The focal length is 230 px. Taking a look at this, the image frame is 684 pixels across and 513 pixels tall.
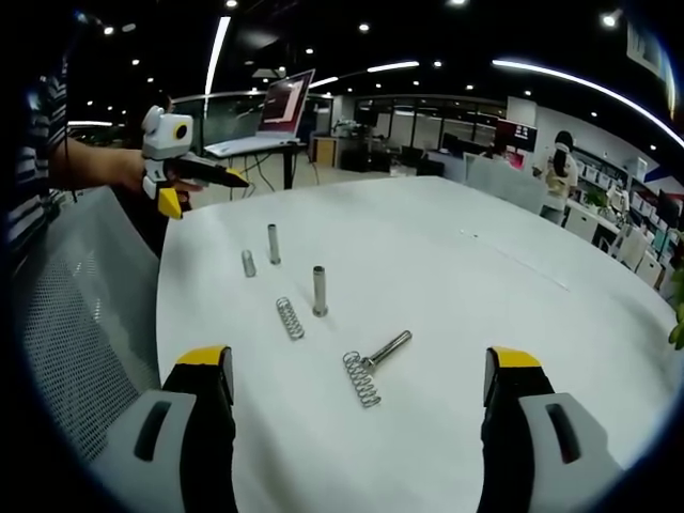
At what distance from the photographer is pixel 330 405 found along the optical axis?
15.0 centimetres

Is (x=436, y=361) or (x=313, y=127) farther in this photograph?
(x=313, y=127)

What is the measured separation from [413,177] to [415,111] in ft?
16.14

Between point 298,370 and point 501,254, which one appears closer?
point 298,370

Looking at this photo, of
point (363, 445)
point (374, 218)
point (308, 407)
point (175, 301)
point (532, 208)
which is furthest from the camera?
point (532, 208)

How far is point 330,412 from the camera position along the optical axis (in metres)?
0.14

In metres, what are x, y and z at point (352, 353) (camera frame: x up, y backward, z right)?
(-0.094, -0.198, 0.002)

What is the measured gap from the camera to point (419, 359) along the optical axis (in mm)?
192

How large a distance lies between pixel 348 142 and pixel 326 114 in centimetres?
108.5

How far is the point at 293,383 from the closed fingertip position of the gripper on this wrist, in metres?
0.08

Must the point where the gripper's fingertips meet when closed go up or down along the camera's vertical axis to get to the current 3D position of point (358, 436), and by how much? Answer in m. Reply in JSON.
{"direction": "down", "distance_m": 0.074}

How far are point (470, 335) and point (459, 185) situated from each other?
39.49 inches

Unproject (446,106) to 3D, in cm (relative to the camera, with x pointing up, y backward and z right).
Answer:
(340.0, -410.1, 222.0)

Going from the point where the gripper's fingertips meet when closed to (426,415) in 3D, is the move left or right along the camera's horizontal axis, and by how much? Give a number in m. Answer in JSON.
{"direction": "right", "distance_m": 0.058}

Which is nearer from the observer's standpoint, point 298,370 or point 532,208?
point 298,370

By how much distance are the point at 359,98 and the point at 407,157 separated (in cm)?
209.5

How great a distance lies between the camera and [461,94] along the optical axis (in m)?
3.67

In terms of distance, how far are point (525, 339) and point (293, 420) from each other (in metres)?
0.27

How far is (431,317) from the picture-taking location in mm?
243

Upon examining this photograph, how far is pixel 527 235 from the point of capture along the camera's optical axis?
1.702 feet

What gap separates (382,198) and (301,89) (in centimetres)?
44.2

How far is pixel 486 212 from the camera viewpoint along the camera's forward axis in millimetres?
659

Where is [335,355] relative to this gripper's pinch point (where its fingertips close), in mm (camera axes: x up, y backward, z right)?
(-33, -69, -18)

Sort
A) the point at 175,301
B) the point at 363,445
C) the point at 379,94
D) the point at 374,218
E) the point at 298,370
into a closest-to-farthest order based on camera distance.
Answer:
the point at 363,445 → the point at 298,370 → the point at 175,301 → the point at 374,218 → the point at 379,94

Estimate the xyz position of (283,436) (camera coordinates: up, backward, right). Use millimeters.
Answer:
(-135, -121, -49)

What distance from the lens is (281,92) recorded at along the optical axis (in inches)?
25.65

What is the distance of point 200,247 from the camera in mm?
341
